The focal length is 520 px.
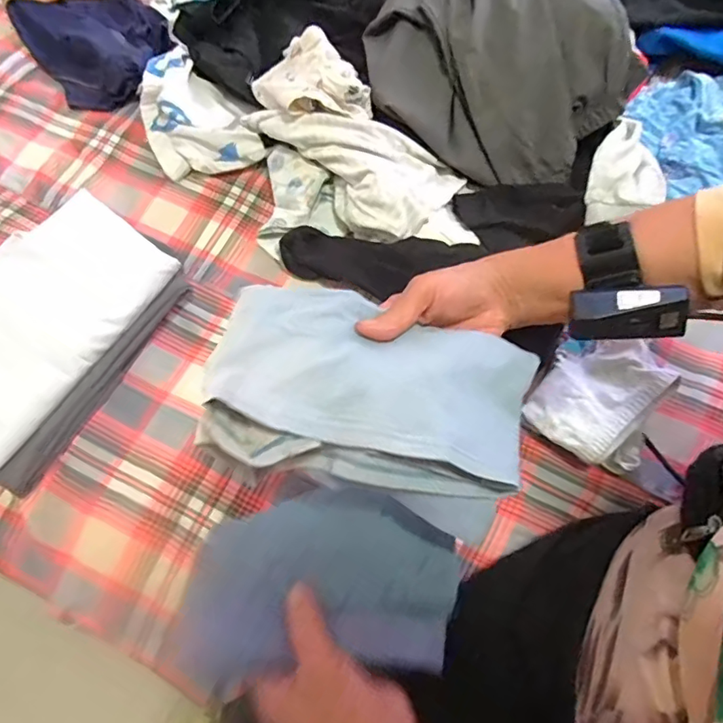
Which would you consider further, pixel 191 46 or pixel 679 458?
pixel 191 46

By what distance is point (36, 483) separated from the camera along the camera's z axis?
490 mm

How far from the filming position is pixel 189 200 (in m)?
0.616

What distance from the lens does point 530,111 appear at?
55.1 centimetres

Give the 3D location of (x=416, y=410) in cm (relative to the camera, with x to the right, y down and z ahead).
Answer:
(3.5, 3.1, 33.3)

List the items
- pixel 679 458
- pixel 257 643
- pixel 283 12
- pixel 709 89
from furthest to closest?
pixel 283 12, pixel 709 89, pixel 679 458, pixel 257 643

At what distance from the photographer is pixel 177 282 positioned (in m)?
0.531

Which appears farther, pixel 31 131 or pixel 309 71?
pixel 31 131

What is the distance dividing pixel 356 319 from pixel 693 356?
0.374 m

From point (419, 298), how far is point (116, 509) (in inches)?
13.52

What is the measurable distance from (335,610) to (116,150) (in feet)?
1.954

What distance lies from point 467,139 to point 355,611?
0.489 metres

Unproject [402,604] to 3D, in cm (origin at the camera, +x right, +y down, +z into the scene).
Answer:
(2.8, 16.8, 36.2)

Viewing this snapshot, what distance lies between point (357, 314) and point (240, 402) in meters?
0.107

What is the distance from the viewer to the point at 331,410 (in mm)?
325

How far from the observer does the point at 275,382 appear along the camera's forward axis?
1.073 ft

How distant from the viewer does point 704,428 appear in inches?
19.89

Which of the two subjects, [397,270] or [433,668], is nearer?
[433,668]

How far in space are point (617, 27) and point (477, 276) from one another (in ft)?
1.125

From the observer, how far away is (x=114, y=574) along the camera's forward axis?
1.524 feet

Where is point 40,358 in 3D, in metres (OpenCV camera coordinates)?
(-0.297, -0.003, 0.484)

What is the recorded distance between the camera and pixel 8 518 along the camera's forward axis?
19.00 inches

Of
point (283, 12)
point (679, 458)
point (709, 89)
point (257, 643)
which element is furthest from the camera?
point (283, 12)
